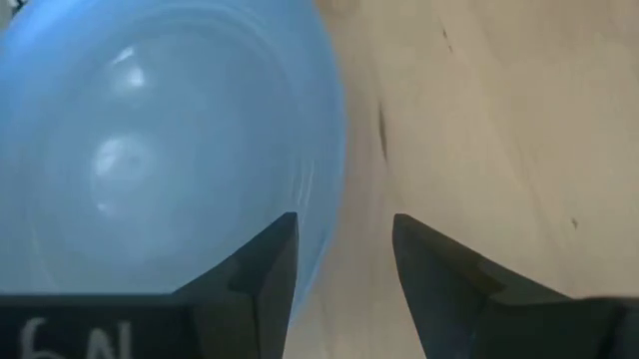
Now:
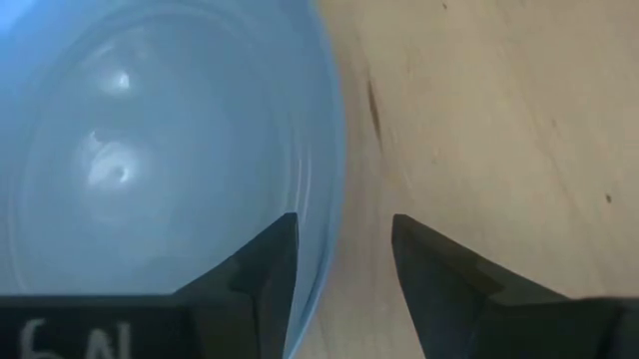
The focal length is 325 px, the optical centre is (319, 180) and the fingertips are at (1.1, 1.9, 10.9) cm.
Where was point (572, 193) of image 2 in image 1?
[545, 217]
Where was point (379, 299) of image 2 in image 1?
[376, 299]
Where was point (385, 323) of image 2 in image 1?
[383, 322]
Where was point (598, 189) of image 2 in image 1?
[566, 215]
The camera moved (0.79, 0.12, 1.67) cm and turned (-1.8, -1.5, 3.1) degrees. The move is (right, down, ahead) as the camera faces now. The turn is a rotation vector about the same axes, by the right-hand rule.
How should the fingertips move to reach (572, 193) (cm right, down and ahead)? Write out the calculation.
Same point in image 1: (545, 217)
Lens distortion: small
With the camera's turn undone = (545, 217) rotated by (1.8, 1.5, -3.1) degrees = (559, 195)
Parallax in x = 559 - 572 = -13 px
Pixels from centre = 559 - 319 = 240 px
Depth = (focal length * move right - pixels from centre * move ahead) / parallax = (325 * 0.79 - 240 * 1.67) / (-13) = (256.75 - 400.8) / (-13) = -144.05 / (-13) = 11.1 cm
Right of the camera = (x - centre x) * depth / focal length = (572 - 319) * 11.1 / 325 = 8.6 cm
Down from the camera = (y - centre y) * depth / focal length = (193 - 180) * 11.1 / 325 = 0.4 cm
From the fingertips = (right, down, depth) - fingertips = (8.6, 0.4, 11.1) - (1.1, 1.9, 10.9) = (7.5, -1.5, 0.2) cm
Between the fingers? no
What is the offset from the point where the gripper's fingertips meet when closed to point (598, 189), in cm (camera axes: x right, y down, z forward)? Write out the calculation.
Same point in image 1: (566, 215)
Lens distortion: small
With the camera's turn undone = (566, 215) rotated by (1.8, 1.5, -3.1) degrees = (580, 191)
Parallax in x = 580 - 598 = -18 px
Pixels from centre = 580 - 319 = 261 px
Depth = (focal length * move right - pixels from centre * move ahead) / parallax = (325 * 0.79 - 261 * 1.67) / (-18) = (256.75 - 435.87) / (-18) = -179.12 / (-18) = 10.0 cm
Right of the camera = (x - centre x) * depth / focal length = (598 - 319) * 10.0 / 325 = 8.6 cm
Down from the camera = (y - centre y) * depth / focal length = (189 - 180) * 10.0 / 325 = 0.3 cm
From the fingertips = (right, down, depth) - fingertips = (8.6, 0.3, 10.0) - (1.1, 1.9, 10.9) = (7.5, -1.6, -0.9) cm
Between the fingers? no
